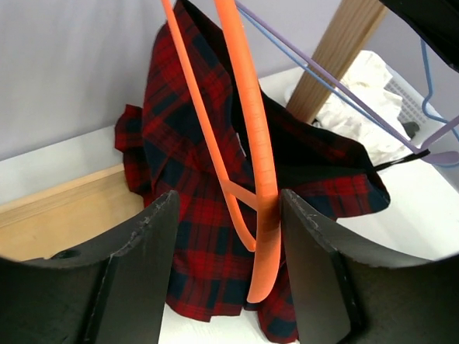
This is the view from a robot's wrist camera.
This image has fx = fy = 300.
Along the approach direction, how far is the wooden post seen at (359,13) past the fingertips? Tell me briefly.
9.6 in forward.
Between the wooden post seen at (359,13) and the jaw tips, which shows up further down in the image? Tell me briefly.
The jaw tips are further down in the image.
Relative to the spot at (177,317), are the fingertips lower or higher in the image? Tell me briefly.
The fingertips are higher in the image.
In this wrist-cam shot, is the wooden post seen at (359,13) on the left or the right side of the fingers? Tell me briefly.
Right.
